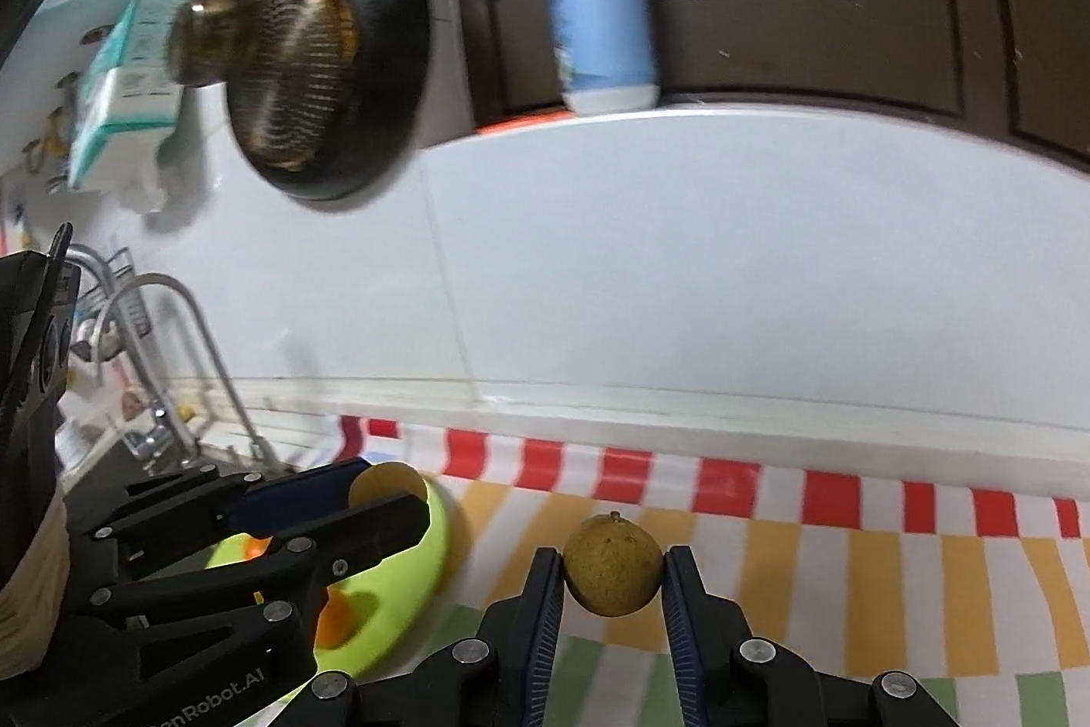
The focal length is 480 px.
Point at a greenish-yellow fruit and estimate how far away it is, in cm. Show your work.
Location: (611, 558)
Opposite edges: (575, 530), (648, 602)
Size in the image = sqrt((648 - 575)^2 + (602 - 530)^2) = 103 px
Real size: about 2.6 cm
Depth = focal length * real size / size in the image = 480 * 2.6 / 103 = 12.1 cm
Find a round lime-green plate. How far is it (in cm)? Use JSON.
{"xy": [392, 594], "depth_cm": 26.3}
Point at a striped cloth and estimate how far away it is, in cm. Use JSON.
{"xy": [998, 597], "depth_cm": 21.4}
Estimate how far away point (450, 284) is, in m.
0.324
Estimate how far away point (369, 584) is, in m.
0.277
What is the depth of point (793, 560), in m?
0.271
